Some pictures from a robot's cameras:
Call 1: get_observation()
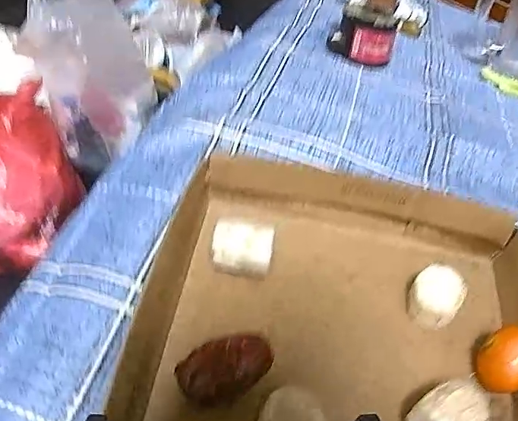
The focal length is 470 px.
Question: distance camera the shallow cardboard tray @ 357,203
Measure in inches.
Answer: about 11 inches

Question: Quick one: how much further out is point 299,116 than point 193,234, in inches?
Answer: about 4 inches

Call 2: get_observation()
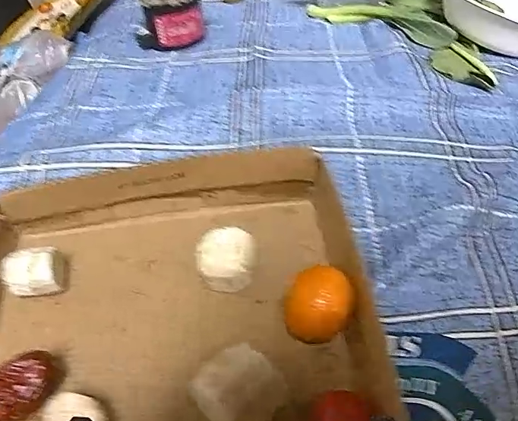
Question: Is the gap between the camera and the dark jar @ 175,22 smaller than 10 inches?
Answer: no

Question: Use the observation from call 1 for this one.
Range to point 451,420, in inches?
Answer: about 7 inches

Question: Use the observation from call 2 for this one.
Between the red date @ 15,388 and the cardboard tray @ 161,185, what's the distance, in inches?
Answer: about 6 inches

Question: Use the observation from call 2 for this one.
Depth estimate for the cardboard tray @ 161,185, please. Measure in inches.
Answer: about 11 inches

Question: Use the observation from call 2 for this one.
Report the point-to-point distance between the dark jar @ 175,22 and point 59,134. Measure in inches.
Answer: about 6 inches

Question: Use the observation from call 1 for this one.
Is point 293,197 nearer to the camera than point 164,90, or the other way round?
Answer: point 293,197

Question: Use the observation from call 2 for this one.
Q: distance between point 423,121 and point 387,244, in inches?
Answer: about 5 inches

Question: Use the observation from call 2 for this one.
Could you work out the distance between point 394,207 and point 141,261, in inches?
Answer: about 6 inches

